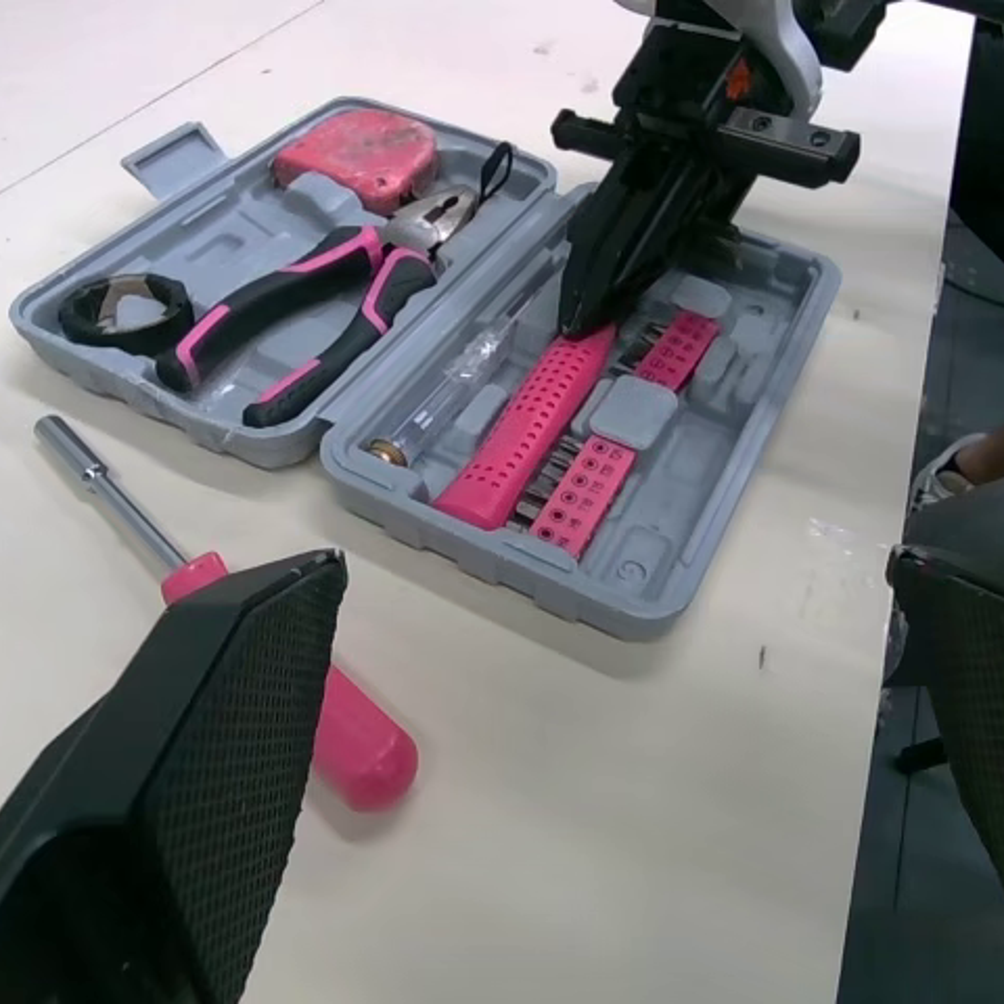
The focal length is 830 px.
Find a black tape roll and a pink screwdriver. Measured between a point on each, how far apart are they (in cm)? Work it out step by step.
Black tape roll: pixel (86, 314), depth ≈ 28.3 cm
Pink screwdriver: pixel (364, 754), depth ≈ 18.4 cm
Gap in the image plane ≈ 16.9 cm
Depth gap = 28.3 - 18.4 = 9.9 cm
Total distance = √(gap in the image plane² + depth gap²) = √(16.9² + 9.9²) = 19.6 cm
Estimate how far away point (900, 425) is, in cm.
29.3
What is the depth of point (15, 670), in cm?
21.6
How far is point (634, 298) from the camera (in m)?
0.283
